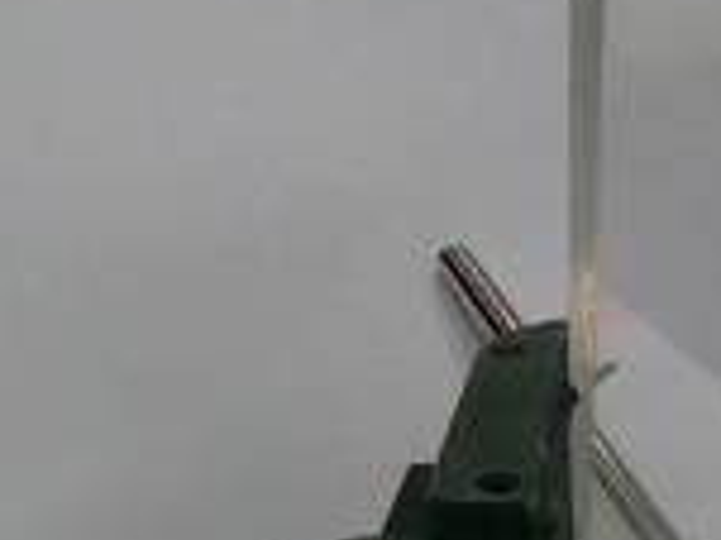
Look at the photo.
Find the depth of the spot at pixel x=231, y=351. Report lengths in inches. 6.1 inches
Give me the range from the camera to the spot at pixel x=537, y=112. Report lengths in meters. 0.183 meters
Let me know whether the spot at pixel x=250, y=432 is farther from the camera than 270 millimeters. no
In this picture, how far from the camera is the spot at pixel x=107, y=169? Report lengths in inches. 7.0 inches
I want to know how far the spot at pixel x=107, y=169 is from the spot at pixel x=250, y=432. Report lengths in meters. 0.054 meters
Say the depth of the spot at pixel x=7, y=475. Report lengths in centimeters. 14.6 centimeters
